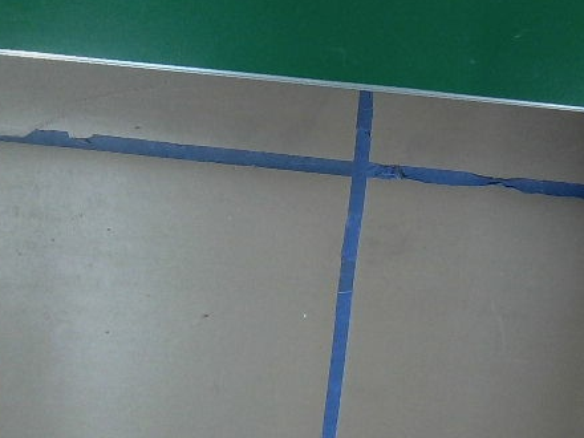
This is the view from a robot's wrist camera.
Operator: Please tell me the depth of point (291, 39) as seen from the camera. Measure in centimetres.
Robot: Point (291, 39) sits about 32.9 cm away.
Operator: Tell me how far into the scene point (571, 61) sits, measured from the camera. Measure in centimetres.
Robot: About 32.8 cm.
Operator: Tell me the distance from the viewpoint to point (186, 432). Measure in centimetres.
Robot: Estimated at 44.0 cm.
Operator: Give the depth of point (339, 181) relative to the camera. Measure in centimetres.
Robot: Looks like 41.0 cm.
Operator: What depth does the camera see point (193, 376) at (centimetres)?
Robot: Looks like 43.3 cm.
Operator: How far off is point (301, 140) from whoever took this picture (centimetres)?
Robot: Around 40.6 cm.
